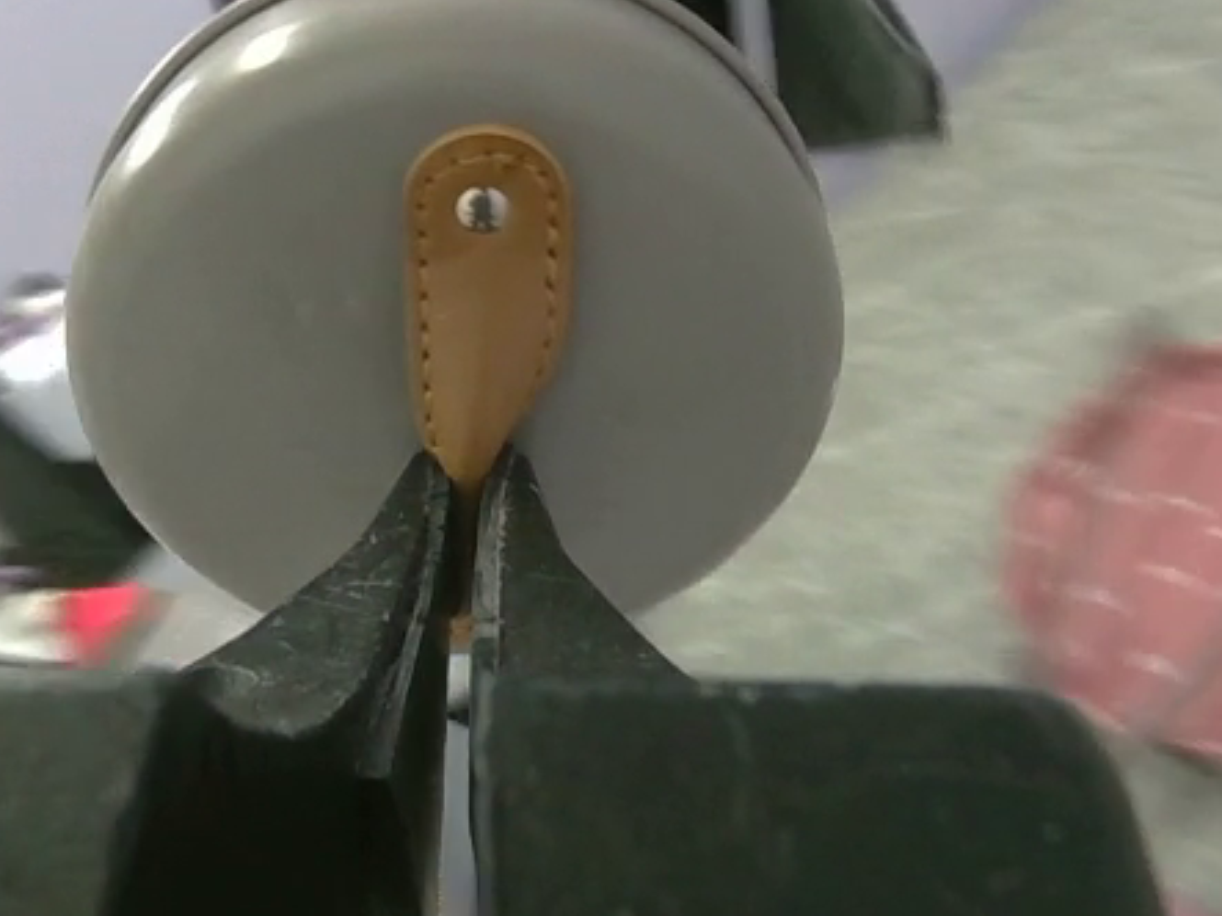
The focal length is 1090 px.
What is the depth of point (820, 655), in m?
0.616
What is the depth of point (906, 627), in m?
0.581
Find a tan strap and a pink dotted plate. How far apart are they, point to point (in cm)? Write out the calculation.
Tan strap: pixel (486, 194), depth ≈ 12.3 cm
Pink dotted plate: pixel (1193, 517), depth ≈ 48.7 cm
Gap in the image plane ≈ 32.6 cm
Depth gap = 48.7 - 12.3 = 36.4 cm
Total distance = √(gap in the image plane² + depth gap²) = √(32.6² + 36.4²) = 48.9 cm
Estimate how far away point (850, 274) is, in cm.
75.7
